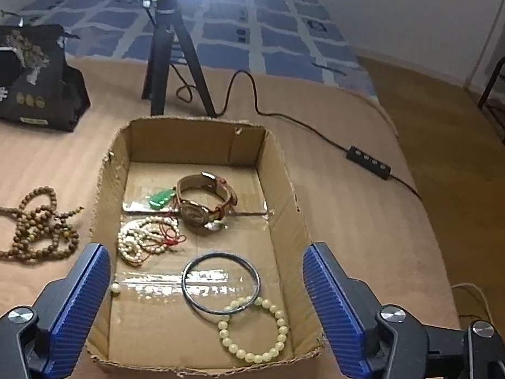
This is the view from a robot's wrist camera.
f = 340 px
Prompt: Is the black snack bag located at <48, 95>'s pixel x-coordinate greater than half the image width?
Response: no

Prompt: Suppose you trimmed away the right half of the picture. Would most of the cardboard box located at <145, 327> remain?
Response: yes

